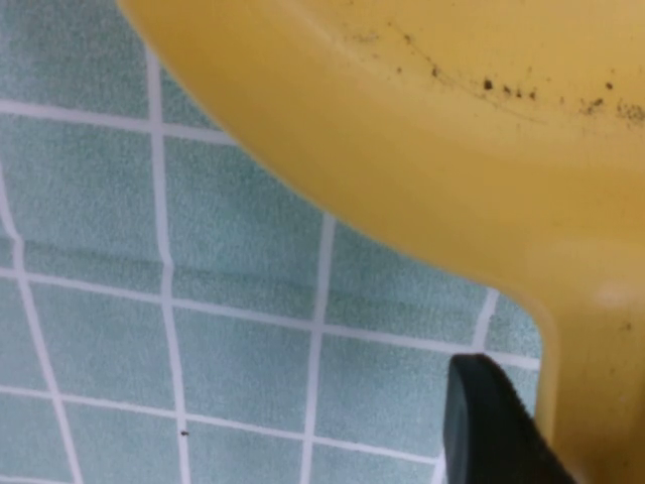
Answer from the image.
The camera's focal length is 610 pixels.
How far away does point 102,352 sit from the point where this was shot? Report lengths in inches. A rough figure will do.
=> 9 inches
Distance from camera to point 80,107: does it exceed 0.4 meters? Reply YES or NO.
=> NO
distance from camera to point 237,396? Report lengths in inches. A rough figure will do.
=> 9 inches
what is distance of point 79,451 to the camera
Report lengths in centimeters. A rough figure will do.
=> 27 centimeters
